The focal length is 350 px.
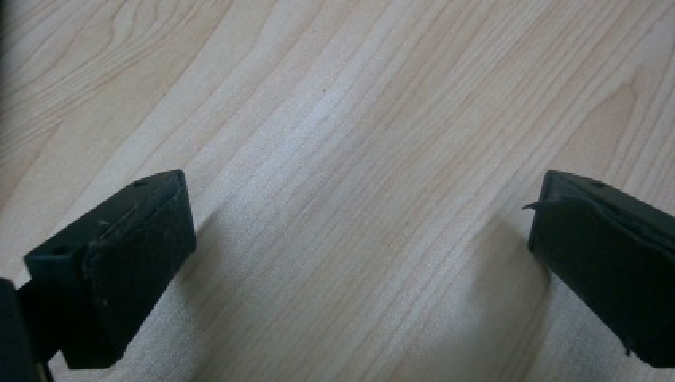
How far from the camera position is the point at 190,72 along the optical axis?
0.387 feet

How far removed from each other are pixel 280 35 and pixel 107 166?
0.072 meters

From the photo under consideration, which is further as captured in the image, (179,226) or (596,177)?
(596,177)

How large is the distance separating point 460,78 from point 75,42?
137 mm

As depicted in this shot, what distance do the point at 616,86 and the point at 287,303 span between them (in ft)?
0.426

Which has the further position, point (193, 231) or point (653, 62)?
point (653, 62)

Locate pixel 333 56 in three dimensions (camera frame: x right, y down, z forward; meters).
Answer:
(-0.001, -0.047, 0.121)

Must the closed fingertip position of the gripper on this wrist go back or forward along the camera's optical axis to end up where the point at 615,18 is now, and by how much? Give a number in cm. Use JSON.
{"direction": "forward", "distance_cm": 1.9}

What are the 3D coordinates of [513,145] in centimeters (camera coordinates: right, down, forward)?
(5.5, -1.4, 10.8)

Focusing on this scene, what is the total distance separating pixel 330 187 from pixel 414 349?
4.9 centimetres

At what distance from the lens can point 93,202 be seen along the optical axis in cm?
10.0

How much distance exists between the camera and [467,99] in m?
0.115

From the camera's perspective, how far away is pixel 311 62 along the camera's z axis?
0.393ft

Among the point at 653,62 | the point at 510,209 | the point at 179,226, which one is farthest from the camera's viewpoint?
the point at 653,62

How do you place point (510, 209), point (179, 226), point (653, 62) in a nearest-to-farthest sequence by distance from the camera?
point (179, 226) → point (510, 209) → point (653, 62)

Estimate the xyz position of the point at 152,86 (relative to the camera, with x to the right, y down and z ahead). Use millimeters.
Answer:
(-62, -35, 115)

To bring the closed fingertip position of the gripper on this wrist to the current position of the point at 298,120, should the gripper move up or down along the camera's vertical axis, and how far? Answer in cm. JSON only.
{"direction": "up", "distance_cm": 2.5}

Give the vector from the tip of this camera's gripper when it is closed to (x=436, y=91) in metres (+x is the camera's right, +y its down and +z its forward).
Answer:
(0.023, -0.035, 0.004)

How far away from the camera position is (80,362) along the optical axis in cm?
5.7

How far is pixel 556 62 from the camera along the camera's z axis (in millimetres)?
121

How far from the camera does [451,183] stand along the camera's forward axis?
10.3 centimetres

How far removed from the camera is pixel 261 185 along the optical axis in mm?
102

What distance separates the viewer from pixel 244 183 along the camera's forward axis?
0.103m

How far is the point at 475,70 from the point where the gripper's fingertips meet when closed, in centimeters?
5.8

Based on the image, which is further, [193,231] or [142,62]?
[142,62]

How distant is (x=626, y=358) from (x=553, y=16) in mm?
118

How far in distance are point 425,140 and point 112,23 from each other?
122 mm
